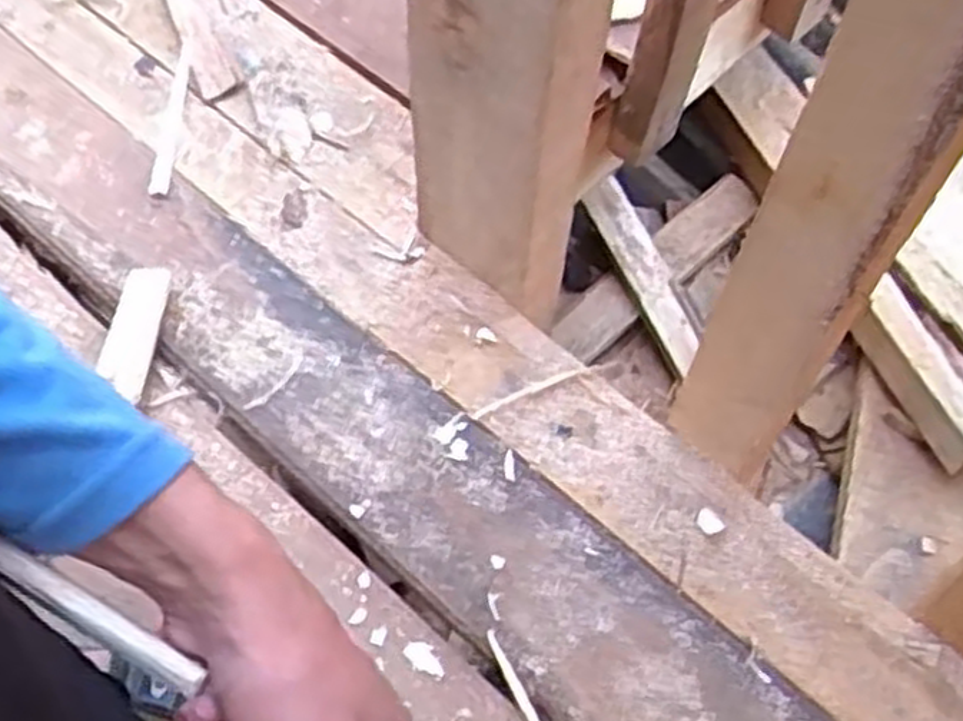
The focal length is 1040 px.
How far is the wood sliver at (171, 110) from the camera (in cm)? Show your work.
Endpoints: (188, 47), (155, 198)
Physical size ≈ 10.0 cm
Size in pixels = √((188 - 155)² + (198 - 47)²) = 155 px
Depth = focal length × physical size / size in pixels = 1040 × 10.0 / 155 = 67.1 cm
